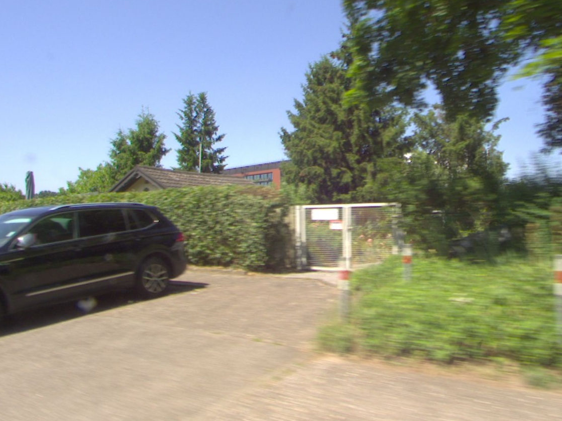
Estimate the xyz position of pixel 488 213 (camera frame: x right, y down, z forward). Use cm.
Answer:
(361, 4, 825)

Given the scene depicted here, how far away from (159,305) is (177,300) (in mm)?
428

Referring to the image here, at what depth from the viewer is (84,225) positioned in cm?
794

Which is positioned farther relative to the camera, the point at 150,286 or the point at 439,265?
the point at 150,286

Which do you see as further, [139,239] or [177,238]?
[177,238]

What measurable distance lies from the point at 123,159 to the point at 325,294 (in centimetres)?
3735

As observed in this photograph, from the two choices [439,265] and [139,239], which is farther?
[139,239]

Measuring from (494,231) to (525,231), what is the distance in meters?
0.71

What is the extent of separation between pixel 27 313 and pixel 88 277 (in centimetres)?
108

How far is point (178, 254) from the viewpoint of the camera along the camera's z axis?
9.26 metres

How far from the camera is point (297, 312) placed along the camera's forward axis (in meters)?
6.71

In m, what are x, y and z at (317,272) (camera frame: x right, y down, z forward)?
(0.87, 1.39, 11.46)

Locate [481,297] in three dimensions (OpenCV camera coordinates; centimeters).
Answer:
(203, 84, 476)

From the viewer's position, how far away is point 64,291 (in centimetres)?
752

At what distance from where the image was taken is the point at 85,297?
9101 mm

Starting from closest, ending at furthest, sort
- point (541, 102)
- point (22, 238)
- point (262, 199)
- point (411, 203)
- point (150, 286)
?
point (541, 102) < point (22, 238) < point (150, 286) < point (411, 203) < point (262, 199)

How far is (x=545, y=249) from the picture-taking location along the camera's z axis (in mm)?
6345

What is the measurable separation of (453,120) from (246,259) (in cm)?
619

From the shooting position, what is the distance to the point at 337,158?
25558 mm

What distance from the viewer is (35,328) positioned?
267 inches

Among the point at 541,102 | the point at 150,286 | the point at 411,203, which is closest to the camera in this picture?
the point at 541,102

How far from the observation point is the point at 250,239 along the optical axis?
43.1 ft

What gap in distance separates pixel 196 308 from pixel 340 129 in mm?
20186
